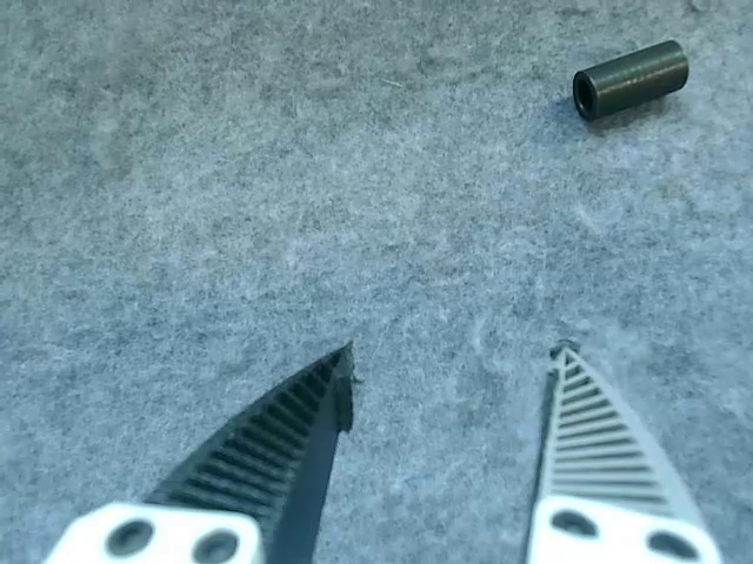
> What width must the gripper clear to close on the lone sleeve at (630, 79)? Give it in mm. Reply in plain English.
Side to side, the width of the lone sleeve at (630, 79) is about 17 millimeters.
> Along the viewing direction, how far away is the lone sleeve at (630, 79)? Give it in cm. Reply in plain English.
The distance between the lens and the lone sleeve at (630, 79) is 18.4 centimeters.
